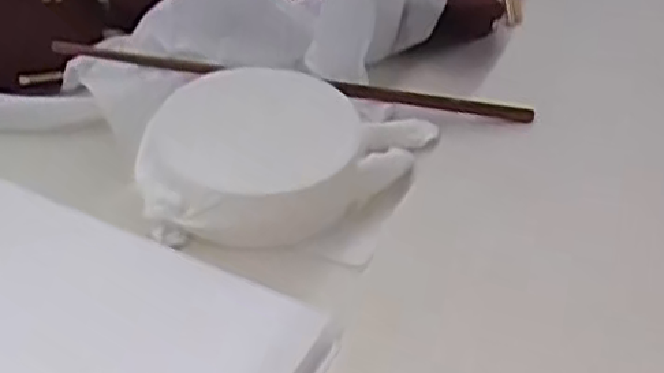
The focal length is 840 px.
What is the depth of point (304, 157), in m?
0.392
